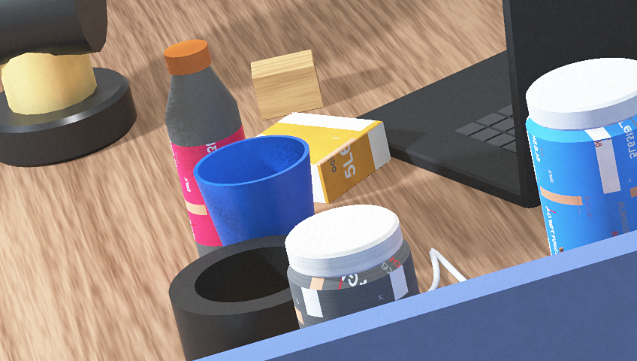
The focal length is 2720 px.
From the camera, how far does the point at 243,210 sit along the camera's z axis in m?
1.755

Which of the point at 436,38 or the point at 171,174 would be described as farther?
the point at 436,38

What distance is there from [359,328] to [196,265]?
1.864ft

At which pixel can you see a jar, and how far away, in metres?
(348, 263), 1.486 metres

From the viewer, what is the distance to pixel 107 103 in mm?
2088

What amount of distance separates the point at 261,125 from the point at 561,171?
492 millimetres

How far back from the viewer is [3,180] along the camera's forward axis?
6.819ft

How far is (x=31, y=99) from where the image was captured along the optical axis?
2090 mm

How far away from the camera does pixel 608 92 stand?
160.9 cm

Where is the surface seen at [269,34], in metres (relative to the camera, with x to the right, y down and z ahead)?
(-0.041, -0.121, 2.253)

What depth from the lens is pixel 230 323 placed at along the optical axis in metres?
1.661

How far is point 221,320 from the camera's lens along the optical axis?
166.2 cm

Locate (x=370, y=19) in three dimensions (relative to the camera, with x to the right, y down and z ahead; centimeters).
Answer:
(4.3, -13.3, 223.6)

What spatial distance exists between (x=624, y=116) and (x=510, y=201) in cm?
24.8

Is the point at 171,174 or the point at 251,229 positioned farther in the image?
the point at 171,174

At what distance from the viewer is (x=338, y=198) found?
6.267 feet

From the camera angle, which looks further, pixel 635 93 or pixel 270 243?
pixel 270 243
